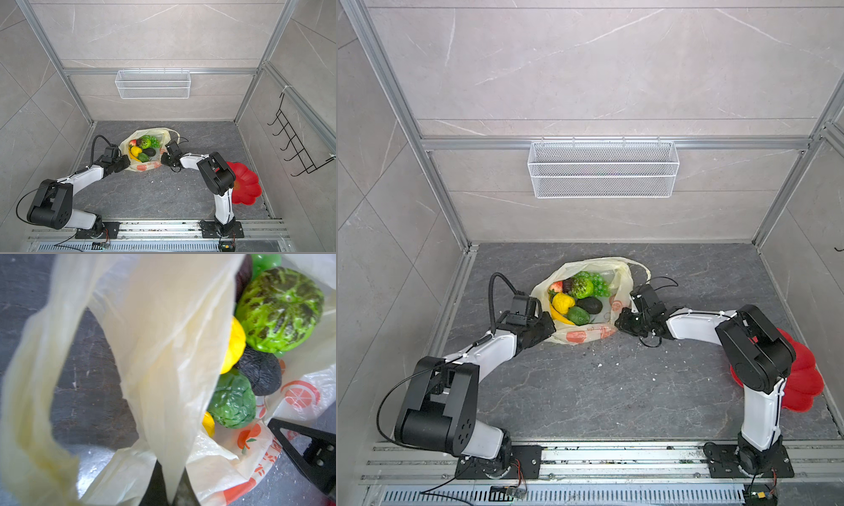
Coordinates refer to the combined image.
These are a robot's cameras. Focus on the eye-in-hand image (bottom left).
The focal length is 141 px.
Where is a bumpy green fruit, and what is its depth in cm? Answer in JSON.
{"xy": [278, 309], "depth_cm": 11.7}
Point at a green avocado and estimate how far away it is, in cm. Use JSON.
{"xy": [232, 404], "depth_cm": 13.4}
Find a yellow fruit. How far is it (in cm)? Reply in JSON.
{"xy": [233, 345], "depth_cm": 11.1}
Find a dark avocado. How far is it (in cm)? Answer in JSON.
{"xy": [261, 376], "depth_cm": 15.5}
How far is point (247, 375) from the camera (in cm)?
15.4
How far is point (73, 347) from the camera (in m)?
0.115
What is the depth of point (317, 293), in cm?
11.8
